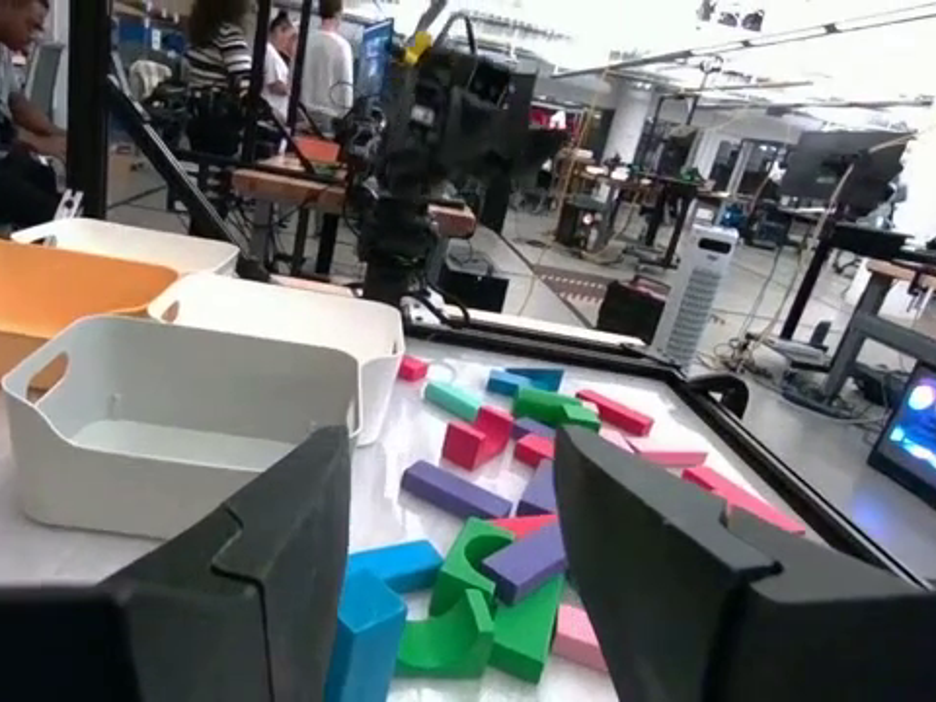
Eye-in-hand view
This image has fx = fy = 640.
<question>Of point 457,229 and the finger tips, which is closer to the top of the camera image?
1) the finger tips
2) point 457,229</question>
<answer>2</answer>
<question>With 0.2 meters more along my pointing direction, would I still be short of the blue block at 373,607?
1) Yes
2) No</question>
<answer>2</answer>
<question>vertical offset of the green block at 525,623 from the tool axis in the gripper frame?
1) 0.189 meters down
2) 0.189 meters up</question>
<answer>1</answer>
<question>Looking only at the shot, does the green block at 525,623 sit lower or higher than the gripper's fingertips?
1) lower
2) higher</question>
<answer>1</answer>
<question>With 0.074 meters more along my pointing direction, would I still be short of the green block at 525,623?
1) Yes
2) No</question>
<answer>1</answer>
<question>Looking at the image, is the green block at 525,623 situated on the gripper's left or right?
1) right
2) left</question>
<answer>1</answer>
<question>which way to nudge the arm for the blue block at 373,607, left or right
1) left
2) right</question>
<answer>1</answer>
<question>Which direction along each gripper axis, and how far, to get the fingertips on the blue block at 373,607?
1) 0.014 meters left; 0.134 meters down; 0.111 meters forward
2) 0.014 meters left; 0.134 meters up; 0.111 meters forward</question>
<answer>1</answer>
